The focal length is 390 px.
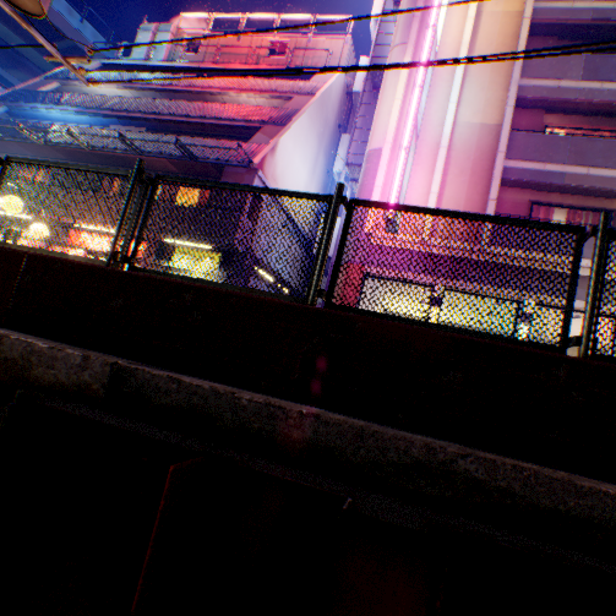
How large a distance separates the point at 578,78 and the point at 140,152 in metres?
16.5

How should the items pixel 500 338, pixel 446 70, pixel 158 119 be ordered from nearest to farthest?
pixel 500 338 < pixel 446 70 < pixel 158 119

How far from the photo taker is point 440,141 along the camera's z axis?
14.2 meters

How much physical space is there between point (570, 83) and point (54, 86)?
2693 centimetres

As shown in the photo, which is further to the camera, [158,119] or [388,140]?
[158,119]

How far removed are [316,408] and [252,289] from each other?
1.60m

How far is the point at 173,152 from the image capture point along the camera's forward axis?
54.7 ft

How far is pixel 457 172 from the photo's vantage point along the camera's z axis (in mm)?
13815

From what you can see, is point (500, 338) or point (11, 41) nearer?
point (500, 338)

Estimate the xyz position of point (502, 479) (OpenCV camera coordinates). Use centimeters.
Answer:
(117, 103, 221)

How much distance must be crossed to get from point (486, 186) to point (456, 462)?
43.9 ft

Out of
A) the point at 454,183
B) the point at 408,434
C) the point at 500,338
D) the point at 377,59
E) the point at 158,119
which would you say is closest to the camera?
the point at 408,434

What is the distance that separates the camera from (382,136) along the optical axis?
1491 centimetres

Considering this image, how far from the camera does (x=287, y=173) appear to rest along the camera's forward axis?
17732 mm

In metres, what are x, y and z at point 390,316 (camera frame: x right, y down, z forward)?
(0.79, 0.09, 3.62)

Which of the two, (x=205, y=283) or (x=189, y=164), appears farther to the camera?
(x=189, y=164)

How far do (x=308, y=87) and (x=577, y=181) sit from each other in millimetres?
14256

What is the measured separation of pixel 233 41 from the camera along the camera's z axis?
26081 millimetres

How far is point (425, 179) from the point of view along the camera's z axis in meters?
14.1

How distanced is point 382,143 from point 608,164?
7.58 metres

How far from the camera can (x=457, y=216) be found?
3.64m

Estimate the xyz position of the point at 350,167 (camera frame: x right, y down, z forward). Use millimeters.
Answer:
(1913, -5896, 16707)

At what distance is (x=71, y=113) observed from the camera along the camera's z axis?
70.0 feet
